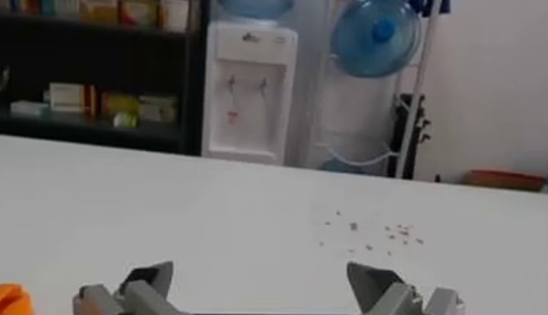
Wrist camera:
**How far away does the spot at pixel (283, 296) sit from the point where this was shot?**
Approximately 386 millimetres.

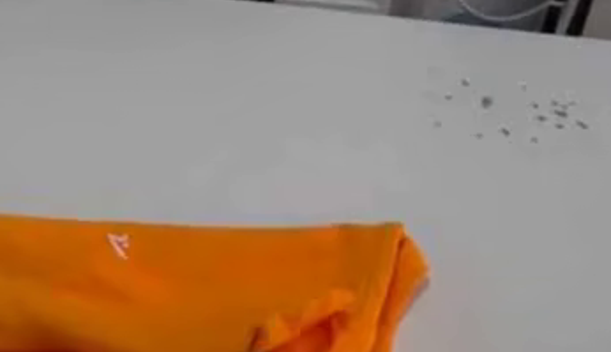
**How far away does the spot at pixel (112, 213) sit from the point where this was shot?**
Approximately 344 millimetres.

